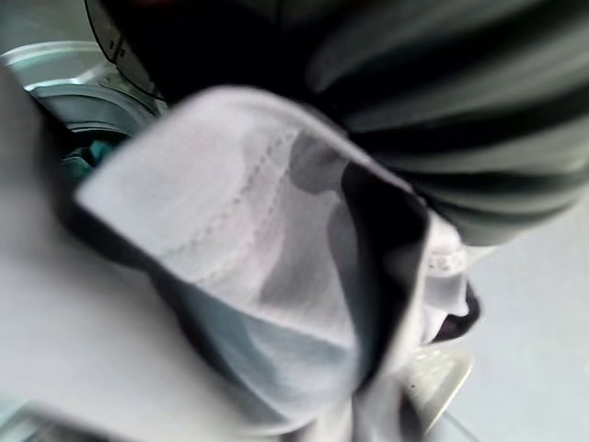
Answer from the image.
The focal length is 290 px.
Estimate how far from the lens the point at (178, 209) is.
55 mm
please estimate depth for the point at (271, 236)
65 mm
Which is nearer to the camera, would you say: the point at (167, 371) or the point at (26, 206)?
The point at (167, 371)
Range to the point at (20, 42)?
393 mm
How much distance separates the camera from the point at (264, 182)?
63 mm
